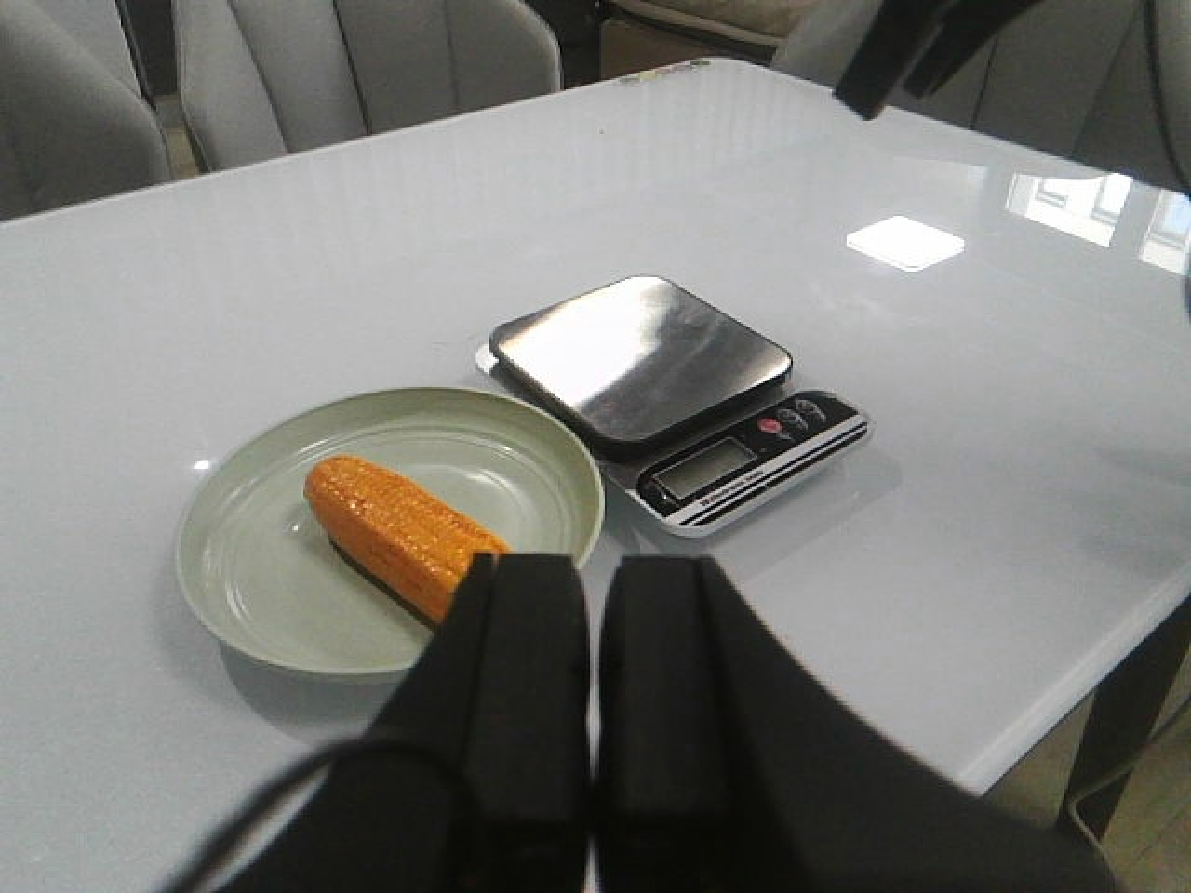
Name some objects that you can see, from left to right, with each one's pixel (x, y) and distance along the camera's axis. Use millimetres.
1. gray chair: [77, 127]; 975 mm
2. light green plate: [259, 572]; 427 mm
3. gray chair: [259, 79]; 1119 mm
4. digital kitchen scale: [702, 419]; 484 mm
5. gray chair: [1069, 79]; 1055 mm

